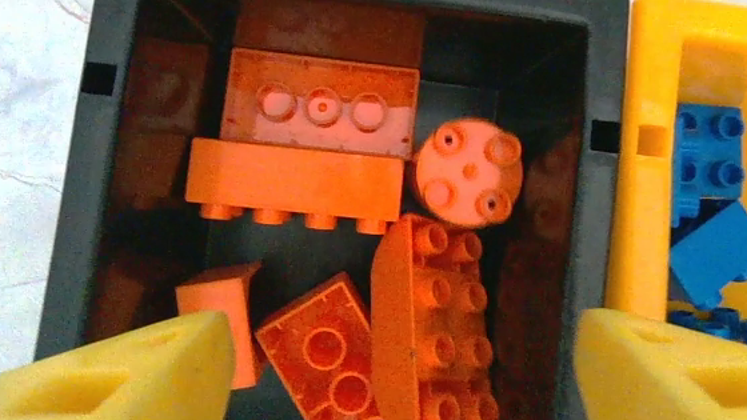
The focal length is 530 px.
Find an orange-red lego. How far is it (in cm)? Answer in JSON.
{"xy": [431, 351], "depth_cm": 14.1}
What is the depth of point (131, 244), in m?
0.125
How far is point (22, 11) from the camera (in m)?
0.189
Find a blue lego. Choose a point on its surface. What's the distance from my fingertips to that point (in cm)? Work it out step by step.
Where the fingertips would meet: at (403, 338), depth: about 9.3 cm
Blue lego: at (722, 252), depth: about 16.1 cm
Forward = object depth - fingertip depth = 16.1 - 9.3 = 6.8 cm
Right of the fingertips: about 9.9 cm
Down from the fingertips: about 0.0 cm
Distance = sqrt(forward^2 + right^2 + down^2) = sqrt(6.8^2 + 9.9^2 + 0.0^2) = 12.0 cm
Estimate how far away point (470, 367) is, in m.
0.154
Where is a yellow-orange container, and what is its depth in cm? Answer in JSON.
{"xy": [710, 52], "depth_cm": 12.5}
